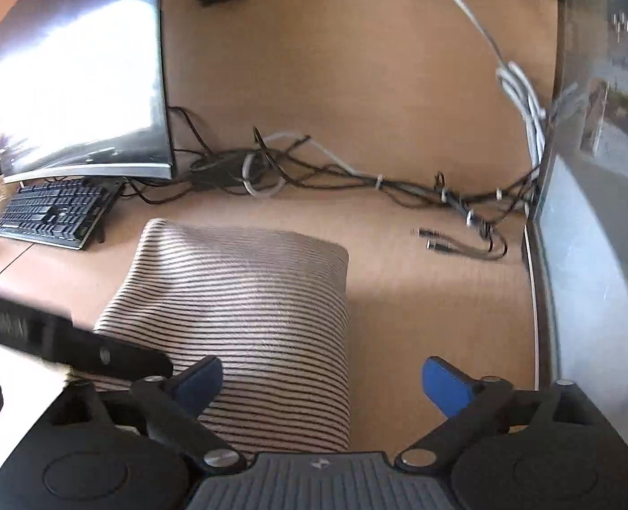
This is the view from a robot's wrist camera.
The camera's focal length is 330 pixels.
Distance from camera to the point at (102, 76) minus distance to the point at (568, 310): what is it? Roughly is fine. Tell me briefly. Around 99mm deeper.
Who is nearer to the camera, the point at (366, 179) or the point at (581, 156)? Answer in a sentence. That would be the point at (581, 156).
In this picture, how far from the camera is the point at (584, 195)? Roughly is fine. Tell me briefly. Close to 204mm.
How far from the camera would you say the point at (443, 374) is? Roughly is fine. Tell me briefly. 105mm.
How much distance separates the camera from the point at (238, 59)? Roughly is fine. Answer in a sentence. The point at (238, 59) sits about 431mm away.
